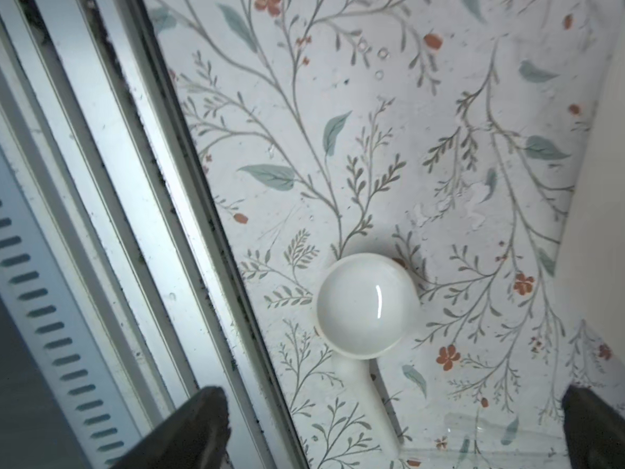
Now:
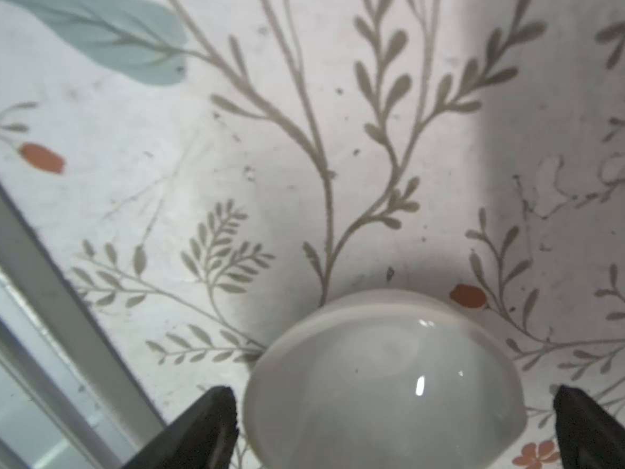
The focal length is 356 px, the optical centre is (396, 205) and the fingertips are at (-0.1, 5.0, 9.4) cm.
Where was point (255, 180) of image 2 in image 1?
[313, 220]
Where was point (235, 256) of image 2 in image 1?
[304, 251]
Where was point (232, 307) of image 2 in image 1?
[301, 276]
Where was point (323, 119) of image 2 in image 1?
[337, 197]
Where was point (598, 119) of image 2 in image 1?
[430, 189]
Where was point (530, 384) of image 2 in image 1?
[433, 309]
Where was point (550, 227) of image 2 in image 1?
[423, 230]
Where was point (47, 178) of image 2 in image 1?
[240, 225]
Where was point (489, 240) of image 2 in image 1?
[401, 237]
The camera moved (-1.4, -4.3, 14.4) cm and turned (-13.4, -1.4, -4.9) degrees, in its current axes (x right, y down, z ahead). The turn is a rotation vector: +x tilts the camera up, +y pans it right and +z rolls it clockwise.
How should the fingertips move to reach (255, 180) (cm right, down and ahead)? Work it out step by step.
Same point in image 1: (313, 220)
Lens distortion: small
With the camera's turn undone = (313, 220) rotated by (13.4, 1.4, 4.9) degrees = (323, 129)
Disparity in x = 323 - 255 = 68 px
Pixels from centre = 323 - 396 = -73 px
Depth = (focal length * move right - pixels from centre * move ahead) / disparity = (356 * (-1.4) - (-73) * 14.4) / 68 = (-498.4 - (-1051.2)) / 68 = 552.8 / 68 = 8.1 cm
Right of the camera = (x - centre x) * depth / focal length = (255 - 396) * 8.1 / 356 = -3.2 cm
Down from the camera = (y - centre y) * depth / focal length = (180 - 205) * 8.1 / 356 = -0.6 cm
From the fingertips = (right, down, depth) - fingertips = (-3.2, -0.6, 8.1) - (-0.1, 5.0, 9.4) = (-3.1, -5.6, -1.3) cm
Between the fingers? no
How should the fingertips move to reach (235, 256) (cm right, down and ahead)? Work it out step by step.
Same point in image 1: (304, 251)
Lens distortion: small
With the camera's turn undone = (304, 251) rotated by (13.4, 1.4, 4.9) degrees = (313, 160)
Disparity in y = 160 - 256 = -96 px
Pixels from centre = 160 - 205 = -45 px
Depth = (focal length * move down - pixels from centre * move ahead) / disparity = (356 * (-4.3) - (-45) * 14.4) / (-96) = (-1530.8 - (-648)) / (-96) = -882.8 / (-96) = 9.2 cm
Right of the camera = (x - centre x) * depth / focal length = (235 - 396) * 9.2 / 356 = -4.2 cm
Down from the camera = (y - centre y) * depth / focal length = (256 - 205) * 9.2 / 356 = 1.3 cm
From the fingertips = (right, down, depth) - fingertips = (-4.2, 1.3, 9.2) - (-0.1, 5.0, 9.4) = (-4.1, -3.7, -0.2) cm
Between the fingers? no
